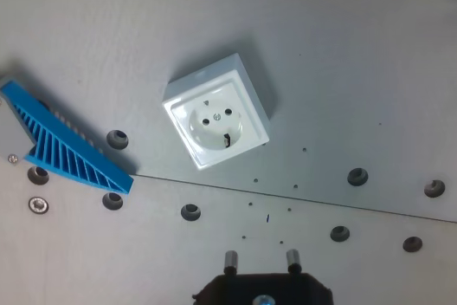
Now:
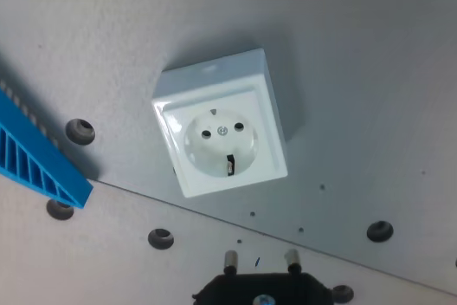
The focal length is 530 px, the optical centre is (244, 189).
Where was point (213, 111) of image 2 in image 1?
[206, 102]
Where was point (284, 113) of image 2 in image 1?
[263, 98]
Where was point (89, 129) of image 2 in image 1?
[123, 137]
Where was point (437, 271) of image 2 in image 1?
[411, 201]
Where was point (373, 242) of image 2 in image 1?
[354, 186]
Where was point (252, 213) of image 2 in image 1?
[255, 180]
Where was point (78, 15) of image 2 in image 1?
[102, 54]
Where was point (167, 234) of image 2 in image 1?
[195, 208]
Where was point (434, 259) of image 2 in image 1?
[406, 192]
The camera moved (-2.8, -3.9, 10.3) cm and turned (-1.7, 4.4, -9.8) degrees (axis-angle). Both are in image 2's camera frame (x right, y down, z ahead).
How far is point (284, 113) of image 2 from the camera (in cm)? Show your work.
Match in image 1: (263, 98)
Lens distortion: small
Corrected for the turn = (263, 98) rotated by (1.7, -4.4, 9.8) degrees = (239, 83)
Shift in x = 239 - 284 = -45 px
Pixels from centre = 239 - 244 = -5 px
Depth = (focal length * move right - pixels from centre * move ahead) / shift = (530 * (-2.8) - (-5) * 10.3) / (-45) = (-1484 - (-51.5)) / (-45) = -1432.5 / (-45) = 31.8 cm
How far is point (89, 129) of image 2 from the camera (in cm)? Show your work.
Match in image 1: (123, 137)
Lens distortion: small
Corrected for the turn = (123, 137) rotated by (1.7, -4.4, 9.8) degrees = (91, 96)
Shift in y = 96 - 129 = -33 px
Pixels from centre = 96 - 189 = -93 px
Depth = (focal length * move down - pixels from centre * move ahead) / shift = (530 * (-3.9) - (-93) * 10.3) / (-33) = (-2067 - (-957.9)) / (-33) = -1109.1 / (-33) = 33.6 cm
